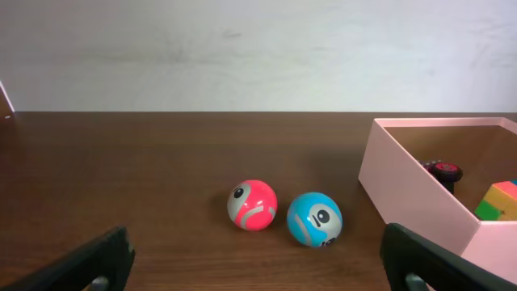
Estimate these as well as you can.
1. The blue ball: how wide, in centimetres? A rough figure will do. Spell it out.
Six centimetres.
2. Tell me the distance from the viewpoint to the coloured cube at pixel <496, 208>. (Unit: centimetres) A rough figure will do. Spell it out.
Thirty-one centimetres.
